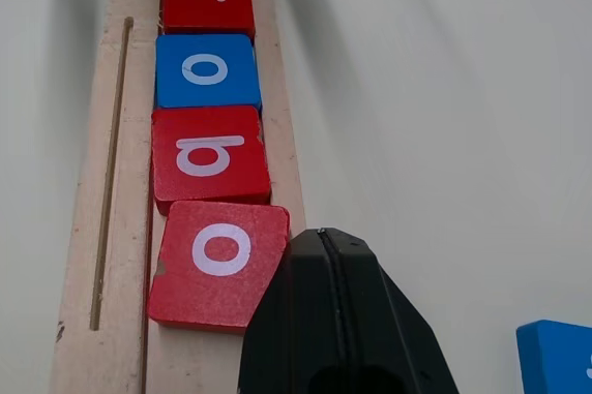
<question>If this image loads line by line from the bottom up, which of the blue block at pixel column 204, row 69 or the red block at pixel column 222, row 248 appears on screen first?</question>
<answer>the red block</answer>
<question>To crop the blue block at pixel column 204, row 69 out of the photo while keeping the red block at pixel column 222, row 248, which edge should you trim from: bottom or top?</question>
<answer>top</answer>
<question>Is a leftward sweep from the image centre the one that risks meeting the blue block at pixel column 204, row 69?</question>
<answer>yes</answer>
